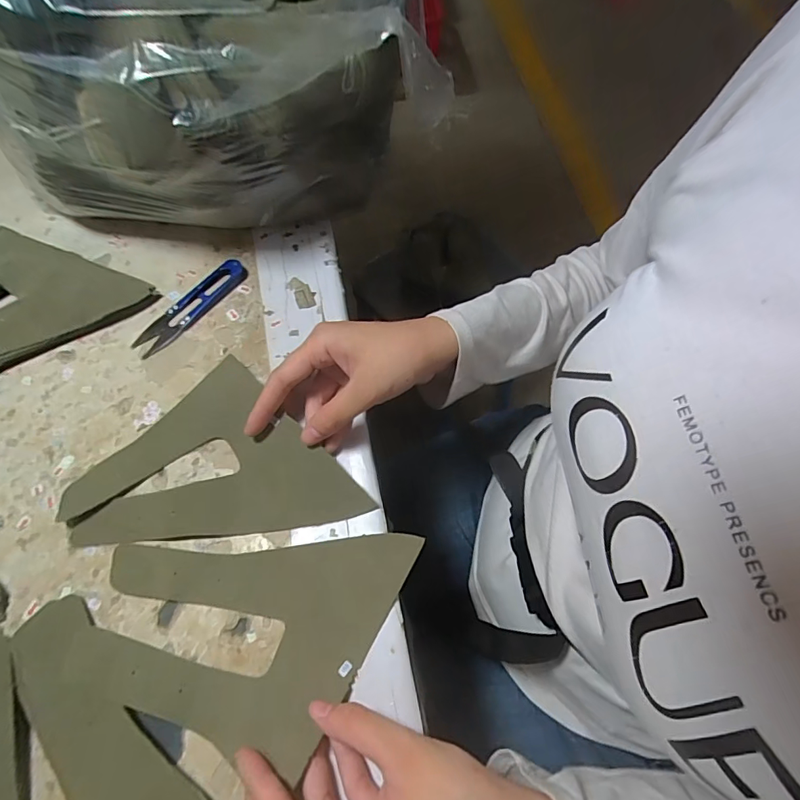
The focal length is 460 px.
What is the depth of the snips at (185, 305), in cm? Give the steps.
Opposite edges: (141, 357), (245, 267)
Actual size ≈ 10.8 cm
Size in the image = √((245 − 141)² + (357 − 267)²) = 138 px
Depth = focal length × actual size / size in the image = 460 × 10.8 / 138 = 36.0 cm
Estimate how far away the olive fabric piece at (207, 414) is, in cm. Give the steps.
Opposite edges: (59, 504), (375, 504)
Actual size ≈ 20.7 cm
Size in the image = 375 − 59 = 316 px
Depth = focal length × actual size / size in the image = 460 × 20.7 / 316 = 30.1 cm
